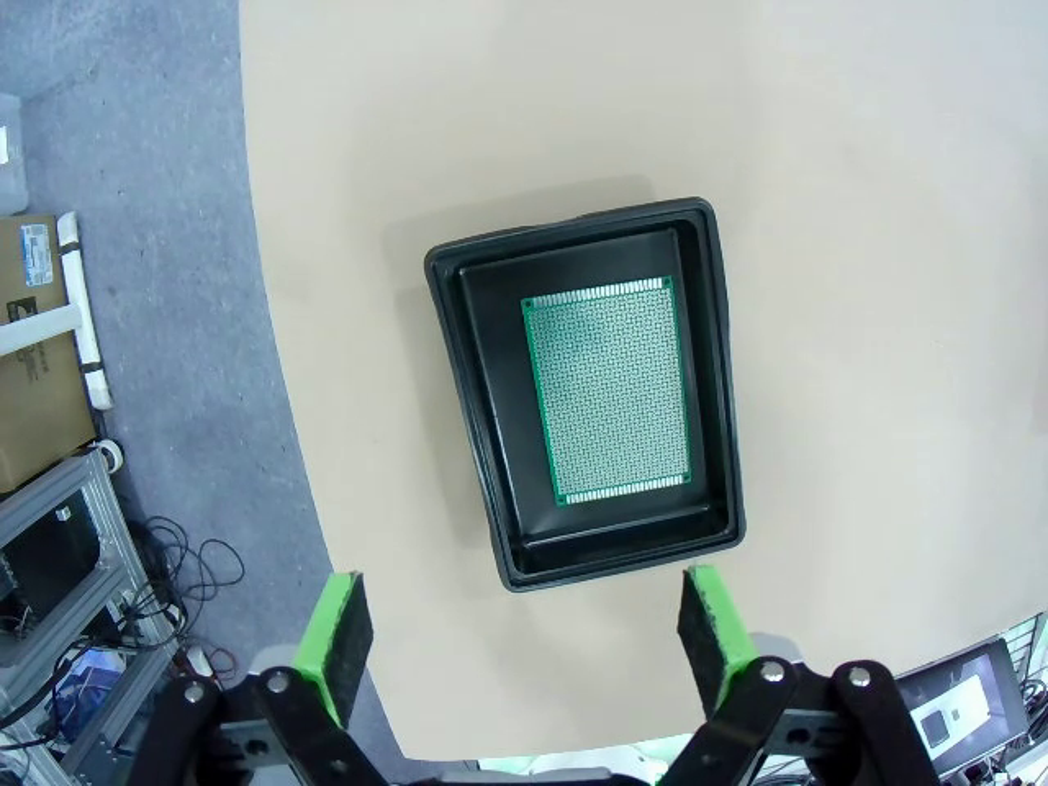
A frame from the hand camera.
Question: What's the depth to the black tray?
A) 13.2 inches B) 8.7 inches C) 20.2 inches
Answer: A

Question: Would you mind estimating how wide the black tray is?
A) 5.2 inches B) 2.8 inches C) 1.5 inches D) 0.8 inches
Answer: A

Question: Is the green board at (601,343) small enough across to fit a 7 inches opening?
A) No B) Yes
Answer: B

